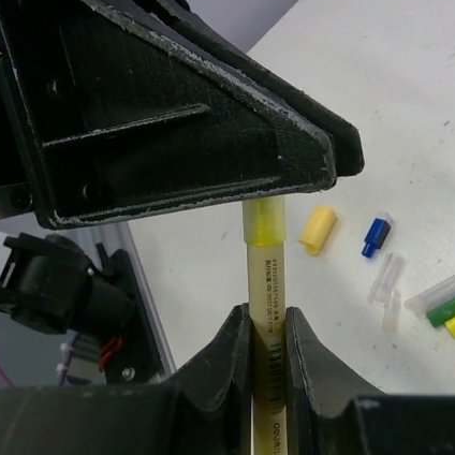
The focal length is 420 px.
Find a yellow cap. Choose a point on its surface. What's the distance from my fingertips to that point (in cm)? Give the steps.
Where the fingertips would meet: at (268, 297), depth ≈ 14.9 cm
Yellow cap: at (322, 219), depth ≈ 38.4 cm
Forward = object depth − fingertip depth = 38.4 − 14.9 = 23.5 cm
Right of the fingertips ≈ 4.7 cm
Down from the fingertips ≈ -4.3 cm
Distance = √(forward² + right² + down²) = √(23.5² + 4.7² + (-4.3)²) = 24.3 cm
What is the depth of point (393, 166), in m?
0.39
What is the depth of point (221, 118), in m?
0.10
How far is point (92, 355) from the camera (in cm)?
49.2
